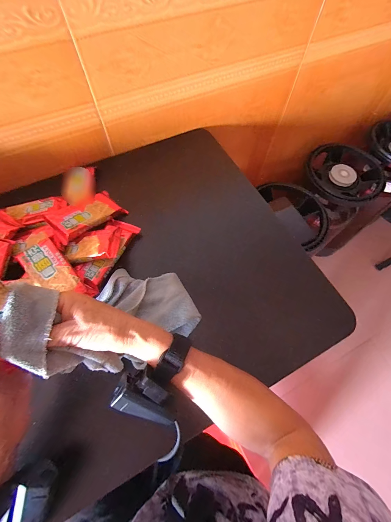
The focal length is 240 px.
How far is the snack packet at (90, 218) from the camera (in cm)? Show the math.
Endpoints: (55, 231), (112, 200)
True span ≈ 10.8 cm
Span in the image = √((112 − 55)² + (231 − 200)²) = 65 px
Distance from the camera = focal length × true span ÷ span in the image = 240 × 10.8 ÷ 65 = 39.9 cm
